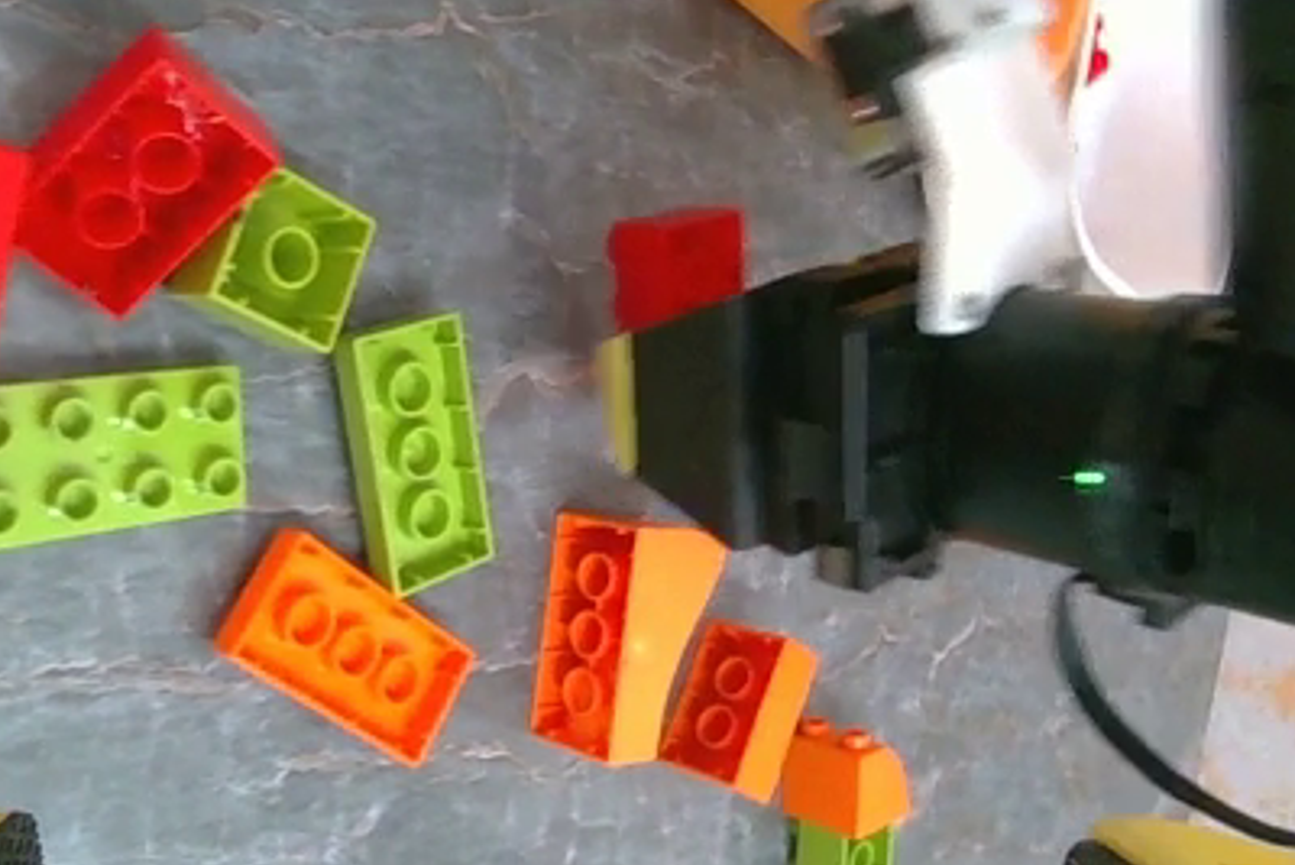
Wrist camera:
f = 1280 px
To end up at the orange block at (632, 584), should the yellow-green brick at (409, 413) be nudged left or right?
right

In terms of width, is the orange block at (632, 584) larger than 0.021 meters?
yes

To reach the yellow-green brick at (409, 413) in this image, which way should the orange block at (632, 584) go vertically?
up

